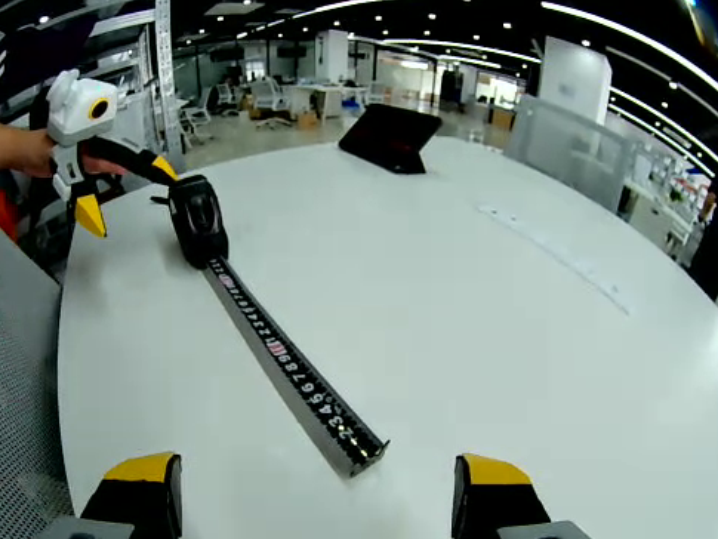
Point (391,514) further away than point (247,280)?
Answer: no
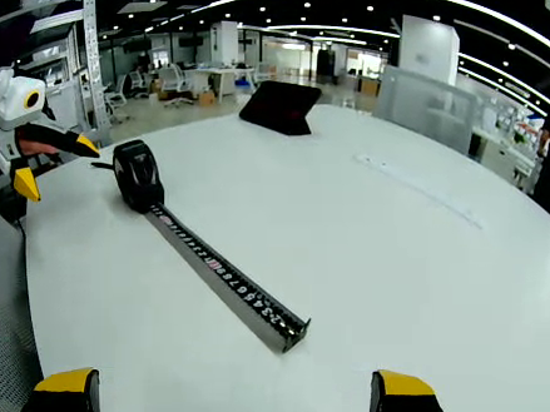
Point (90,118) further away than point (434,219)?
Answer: yes
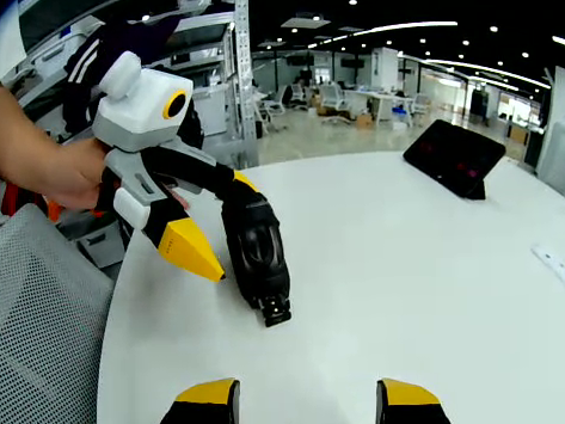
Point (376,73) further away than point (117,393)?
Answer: yes
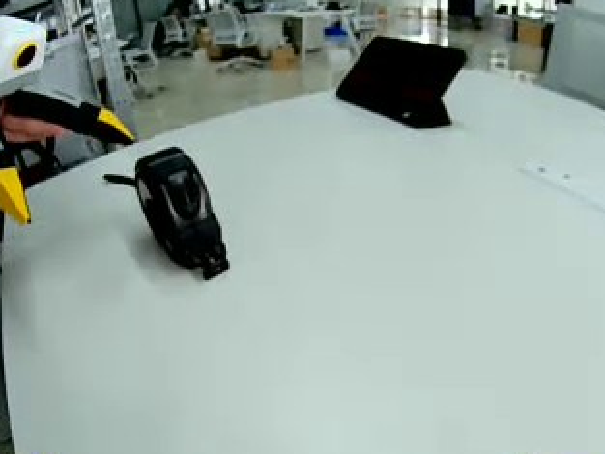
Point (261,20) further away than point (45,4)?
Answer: yes
